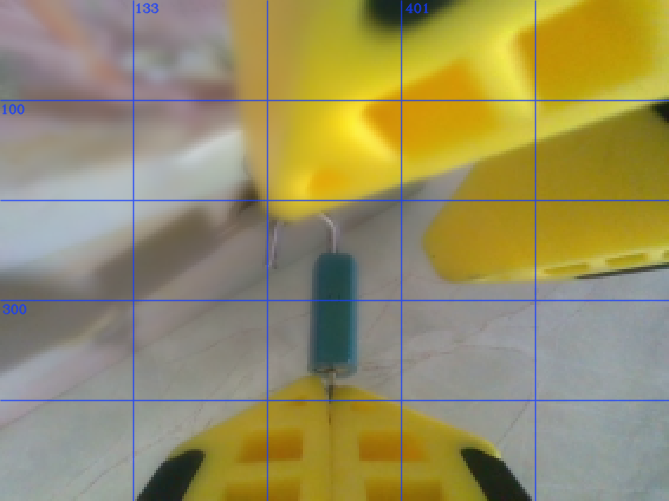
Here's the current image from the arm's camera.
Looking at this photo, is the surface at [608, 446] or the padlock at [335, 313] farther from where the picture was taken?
surface at [608, 446]

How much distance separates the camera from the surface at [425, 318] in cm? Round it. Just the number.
17

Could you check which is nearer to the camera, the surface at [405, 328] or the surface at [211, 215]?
surface at [211, 215]

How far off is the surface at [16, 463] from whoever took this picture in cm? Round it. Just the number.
11

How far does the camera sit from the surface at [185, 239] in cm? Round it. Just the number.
11

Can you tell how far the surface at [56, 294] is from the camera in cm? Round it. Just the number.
9

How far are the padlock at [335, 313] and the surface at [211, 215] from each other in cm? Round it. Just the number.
4

